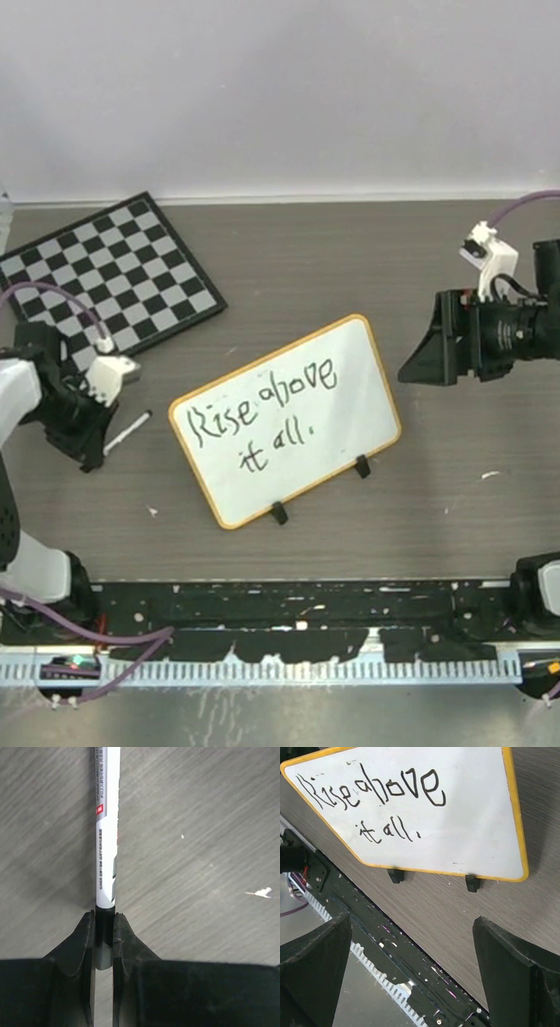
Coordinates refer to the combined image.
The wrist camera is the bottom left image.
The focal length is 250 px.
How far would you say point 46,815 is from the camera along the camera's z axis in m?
0.118

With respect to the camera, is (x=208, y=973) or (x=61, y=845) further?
(x=61, y=845)

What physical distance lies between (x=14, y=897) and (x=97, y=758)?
86 mm

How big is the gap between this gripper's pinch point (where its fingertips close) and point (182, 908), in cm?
5.8

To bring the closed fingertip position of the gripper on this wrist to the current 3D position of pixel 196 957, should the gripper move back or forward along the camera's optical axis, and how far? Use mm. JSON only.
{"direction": "forward", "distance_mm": 65}

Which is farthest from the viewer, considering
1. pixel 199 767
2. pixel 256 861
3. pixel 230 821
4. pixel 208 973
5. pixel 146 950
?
pixel 256 861

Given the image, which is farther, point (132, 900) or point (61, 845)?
point (132, 900)

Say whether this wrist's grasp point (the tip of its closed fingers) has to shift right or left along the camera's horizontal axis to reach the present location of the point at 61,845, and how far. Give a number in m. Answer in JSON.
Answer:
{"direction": "left", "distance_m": 0.019}

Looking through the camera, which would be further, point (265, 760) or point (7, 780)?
point (265, 760)

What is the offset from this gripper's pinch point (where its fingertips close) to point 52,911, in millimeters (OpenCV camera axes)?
(-32, -4, 1)

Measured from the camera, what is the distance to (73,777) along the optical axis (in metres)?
0.112

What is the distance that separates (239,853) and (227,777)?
4.9 centimetres

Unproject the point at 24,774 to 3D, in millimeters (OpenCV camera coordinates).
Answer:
(-51, -50, 105)

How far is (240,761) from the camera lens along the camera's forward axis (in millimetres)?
131

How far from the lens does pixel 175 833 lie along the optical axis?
14.3 cm

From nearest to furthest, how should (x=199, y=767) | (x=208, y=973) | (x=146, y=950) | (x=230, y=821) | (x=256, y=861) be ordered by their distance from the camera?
(x=208, y=973)
(x=146, y=950)
(x=199, y=767)
(x=230, y=821)
(x=256, y=861)

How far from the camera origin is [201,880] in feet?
0.552

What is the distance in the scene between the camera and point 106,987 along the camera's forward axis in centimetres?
20.5

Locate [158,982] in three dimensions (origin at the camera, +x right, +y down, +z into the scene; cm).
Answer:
(0.2, 1.3, 3.4)

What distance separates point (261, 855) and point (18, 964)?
169mm

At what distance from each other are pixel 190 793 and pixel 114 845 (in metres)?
0.049

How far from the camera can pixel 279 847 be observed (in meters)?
0.170

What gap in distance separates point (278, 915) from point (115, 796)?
0.542 feet

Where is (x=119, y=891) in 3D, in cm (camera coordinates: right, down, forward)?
(-1.3, 0.3, 15.5)

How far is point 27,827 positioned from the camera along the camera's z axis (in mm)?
118

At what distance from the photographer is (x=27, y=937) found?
0.154 meters

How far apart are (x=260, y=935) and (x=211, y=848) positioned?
4.13 inches
